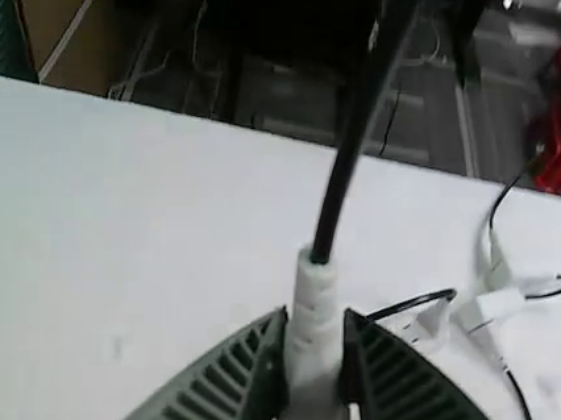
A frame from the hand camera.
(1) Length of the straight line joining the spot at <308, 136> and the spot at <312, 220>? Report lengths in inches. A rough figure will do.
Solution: 45 in
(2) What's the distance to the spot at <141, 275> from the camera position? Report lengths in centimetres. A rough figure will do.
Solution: 45 cm
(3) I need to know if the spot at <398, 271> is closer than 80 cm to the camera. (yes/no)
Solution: Yes
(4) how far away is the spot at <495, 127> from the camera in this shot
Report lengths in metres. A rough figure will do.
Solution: 1.80 m
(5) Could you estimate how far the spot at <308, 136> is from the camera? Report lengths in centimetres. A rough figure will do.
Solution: 164 cm
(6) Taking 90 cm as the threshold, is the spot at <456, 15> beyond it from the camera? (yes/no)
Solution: Yes
